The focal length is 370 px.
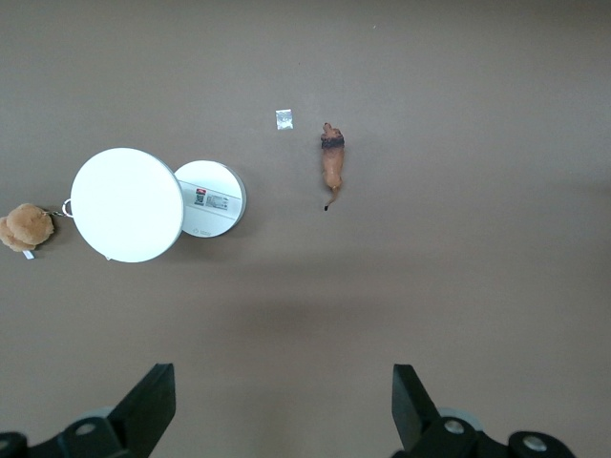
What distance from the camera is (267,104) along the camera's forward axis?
22.60 inches

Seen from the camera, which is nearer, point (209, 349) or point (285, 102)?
point (285, 102)

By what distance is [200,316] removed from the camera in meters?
0.62

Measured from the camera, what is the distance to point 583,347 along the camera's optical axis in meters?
0.63

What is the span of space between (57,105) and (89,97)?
52 millimetres

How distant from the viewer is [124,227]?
14.87 inches

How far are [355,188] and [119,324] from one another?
1.505ft

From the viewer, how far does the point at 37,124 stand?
1.898 ft

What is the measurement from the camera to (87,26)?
55.6 cm

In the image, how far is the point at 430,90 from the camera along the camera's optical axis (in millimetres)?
571

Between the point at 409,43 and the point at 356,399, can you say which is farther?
the point at 356,399

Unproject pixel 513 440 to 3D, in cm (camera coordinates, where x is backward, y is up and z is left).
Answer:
(-9.9, -5.6, -5.5)

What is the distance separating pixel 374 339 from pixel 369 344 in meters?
0.01

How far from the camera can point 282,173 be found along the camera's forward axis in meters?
0.59

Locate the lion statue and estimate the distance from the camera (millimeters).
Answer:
(333, 165), 540 millimeters

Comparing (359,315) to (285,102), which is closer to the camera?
(285,102)

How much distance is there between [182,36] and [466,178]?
1.619ft

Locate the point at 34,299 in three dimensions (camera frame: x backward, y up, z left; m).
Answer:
(-0.620, -0.112, 0.463)
